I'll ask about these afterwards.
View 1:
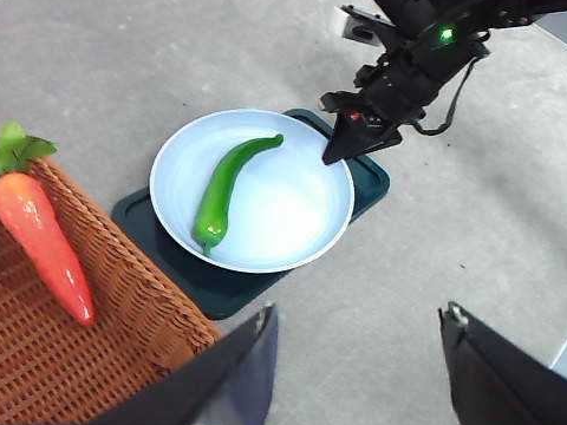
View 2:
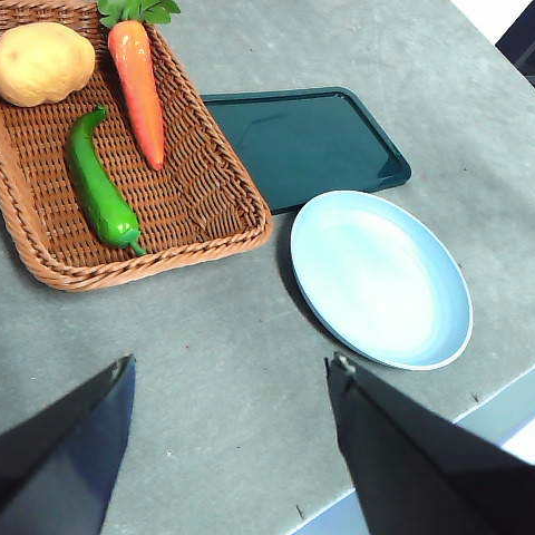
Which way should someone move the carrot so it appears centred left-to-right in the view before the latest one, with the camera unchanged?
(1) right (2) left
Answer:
1
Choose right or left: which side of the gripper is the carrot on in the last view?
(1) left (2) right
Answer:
1
